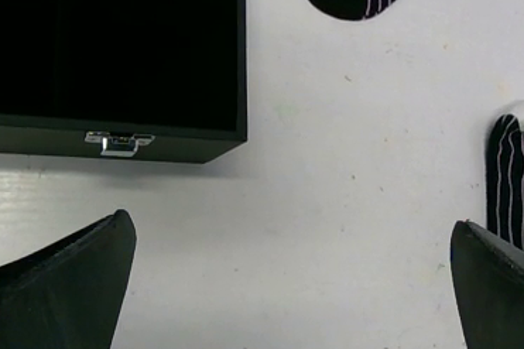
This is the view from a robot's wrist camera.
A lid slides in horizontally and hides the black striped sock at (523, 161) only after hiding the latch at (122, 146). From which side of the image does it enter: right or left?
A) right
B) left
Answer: B)
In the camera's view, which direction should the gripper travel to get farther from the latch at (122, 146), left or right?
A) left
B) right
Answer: B)
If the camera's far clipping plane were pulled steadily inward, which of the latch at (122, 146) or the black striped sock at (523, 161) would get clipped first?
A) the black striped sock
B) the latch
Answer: A)
